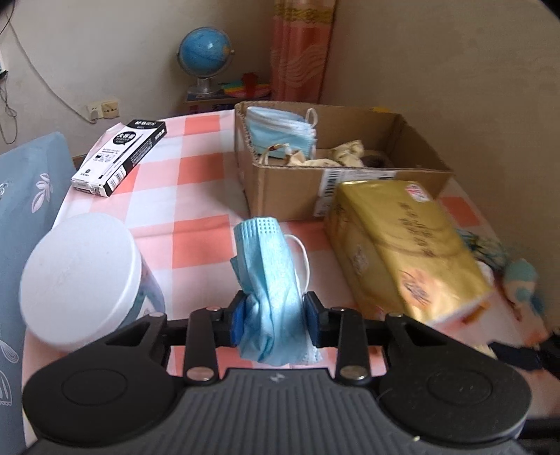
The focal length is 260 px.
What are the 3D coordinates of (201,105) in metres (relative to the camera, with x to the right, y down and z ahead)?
(-0.286, -0.495, 0.876)

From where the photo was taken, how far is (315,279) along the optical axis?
0.706ft

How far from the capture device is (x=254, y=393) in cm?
5.5

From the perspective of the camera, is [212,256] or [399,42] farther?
[399,42]

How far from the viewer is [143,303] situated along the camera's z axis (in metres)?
0.143

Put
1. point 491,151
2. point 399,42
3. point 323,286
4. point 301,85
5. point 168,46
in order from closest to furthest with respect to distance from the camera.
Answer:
point 323,286, point 491,151, point 399,42, point 301,85, point 168,46

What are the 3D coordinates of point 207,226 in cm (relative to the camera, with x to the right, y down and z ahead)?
(-6.6, -0.9, 24.3)

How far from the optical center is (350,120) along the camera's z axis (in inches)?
12.33

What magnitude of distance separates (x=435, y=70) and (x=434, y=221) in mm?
350

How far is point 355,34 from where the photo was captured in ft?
1.721

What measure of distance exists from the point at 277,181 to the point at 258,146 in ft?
0.349

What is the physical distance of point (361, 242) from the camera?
18.5 cm

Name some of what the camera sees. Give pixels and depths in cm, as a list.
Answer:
- white-lidded jar [83, 276]: 12.2 cm
- crumpled blue face mask [267, 265]: 13.2 cm
- cardboard box [280, 189]: 21.3 cm

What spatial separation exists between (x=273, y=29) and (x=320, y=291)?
0.896 metres

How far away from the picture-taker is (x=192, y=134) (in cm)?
34.9

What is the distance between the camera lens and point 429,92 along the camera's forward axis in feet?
1.189

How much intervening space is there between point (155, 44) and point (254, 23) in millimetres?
436

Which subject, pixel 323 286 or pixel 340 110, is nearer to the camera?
pixel 323 286
